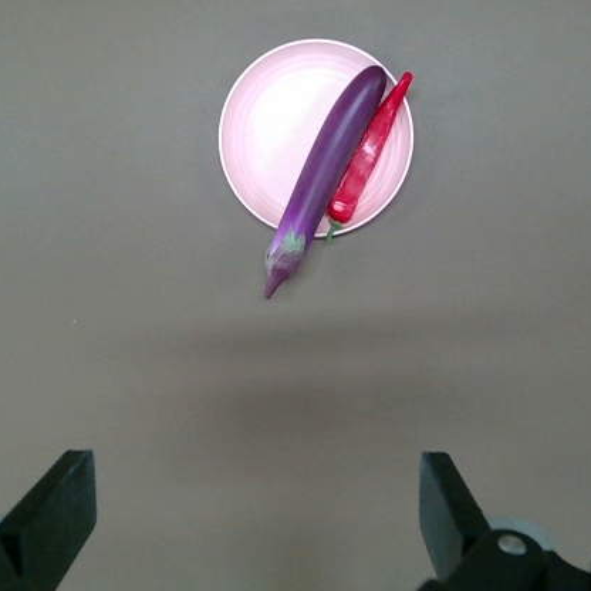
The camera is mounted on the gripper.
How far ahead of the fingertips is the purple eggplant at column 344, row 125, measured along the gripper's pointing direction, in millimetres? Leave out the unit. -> 370
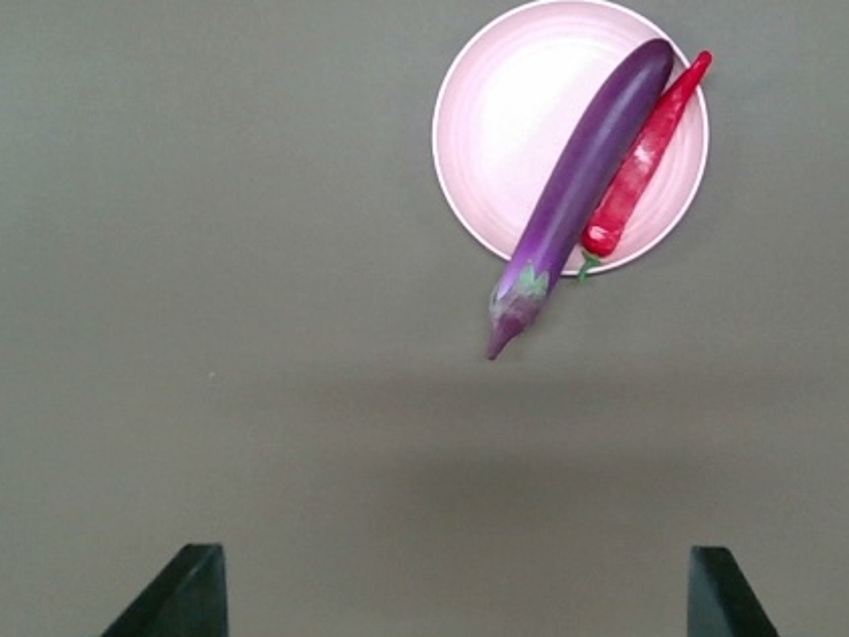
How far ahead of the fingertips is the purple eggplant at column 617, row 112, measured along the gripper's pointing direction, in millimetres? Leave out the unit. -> 373
